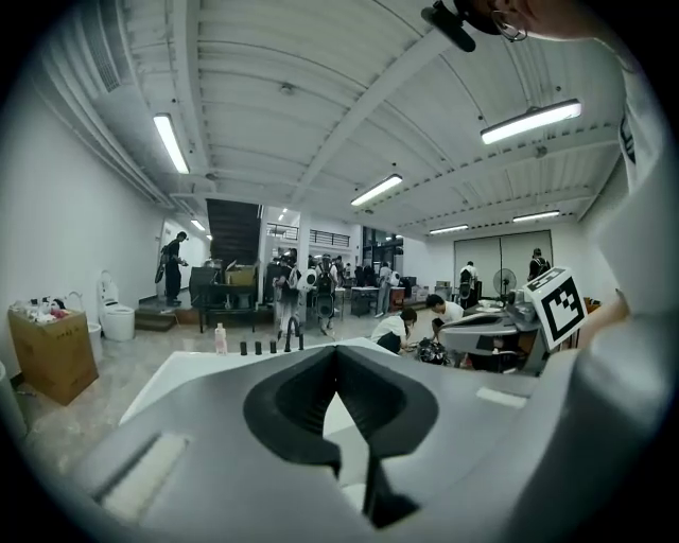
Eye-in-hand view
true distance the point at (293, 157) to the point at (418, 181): 239 centimetres
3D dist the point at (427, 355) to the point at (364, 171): 311 centimetres
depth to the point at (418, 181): 277 centimetres
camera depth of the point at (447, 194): 302 centimetres
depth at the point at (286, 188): 329 centimetres
